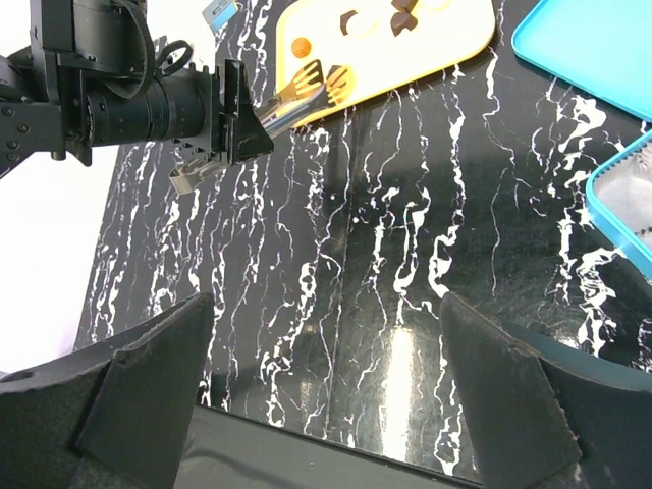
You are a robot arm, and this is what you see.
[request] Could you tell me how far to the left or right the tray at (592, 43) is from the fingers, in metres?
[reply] right by 0.26m
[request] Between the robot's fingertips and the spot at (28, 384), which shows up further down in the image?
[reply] the spot at (28, 384)
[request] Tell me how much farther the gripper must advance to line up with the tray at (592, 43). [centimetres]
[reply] approx. 32cm
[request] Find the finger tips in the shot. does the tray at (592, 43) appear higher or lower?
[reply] higher
